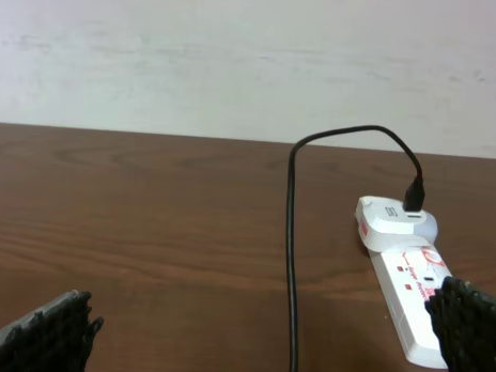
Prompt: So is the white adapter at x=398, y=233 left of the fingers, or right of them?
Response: right

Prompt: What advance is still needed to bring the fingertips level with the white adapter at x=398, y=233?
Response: 20.8 cm

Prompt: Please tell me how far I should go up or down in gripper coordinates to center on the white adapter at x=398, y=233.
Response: down by 10.0 cm

